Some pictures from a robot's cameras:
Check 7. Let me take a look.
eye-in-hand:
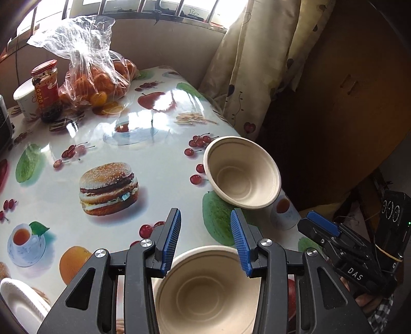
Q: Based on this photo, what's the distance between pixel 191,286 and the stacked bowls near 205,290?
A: 2.1 centimetres.
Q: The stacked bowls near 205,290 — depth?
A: 15.6 centimetres.
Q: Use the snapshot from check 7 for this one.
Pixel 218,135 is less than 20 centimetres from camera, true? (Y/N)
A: N.
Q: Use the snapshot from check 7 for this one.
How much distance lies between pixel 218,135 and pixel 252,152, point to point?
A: 9.1 centimetres.
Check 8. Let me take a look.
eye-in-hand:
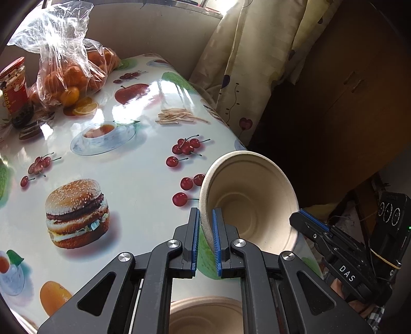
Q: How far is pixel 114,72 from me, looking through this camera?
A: 29.5 centimetres.
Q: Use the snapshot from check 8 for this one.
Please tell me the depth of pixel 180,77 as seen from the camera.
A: 34.7 centimetres.
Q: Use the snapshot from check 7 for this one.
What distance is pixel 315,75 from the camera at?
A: 57.2 centimetres.
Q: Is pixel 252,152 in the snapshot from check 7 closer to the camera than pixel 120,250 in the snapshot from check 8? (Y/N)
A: N.
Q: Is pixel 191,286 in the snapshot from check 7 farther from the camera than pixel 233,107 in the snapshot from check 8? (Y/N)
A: N.
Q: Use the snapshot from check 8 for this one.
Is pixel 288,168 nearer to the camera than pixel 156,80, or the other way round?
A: Pixel 156,80.
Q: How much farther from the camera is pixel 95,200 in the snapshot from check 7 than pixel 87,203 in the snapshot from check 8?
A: 3.0 centimetres.
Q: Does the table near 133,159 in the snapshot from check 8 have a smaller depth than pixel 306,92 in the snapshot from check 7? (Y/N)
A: Y.
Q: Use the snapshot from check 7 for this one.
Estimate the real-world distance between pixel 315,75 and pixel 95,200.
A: 102.0 centimetres.
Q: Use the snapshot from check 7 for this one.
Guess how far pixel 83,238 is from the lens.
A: 14.7 centimetres.
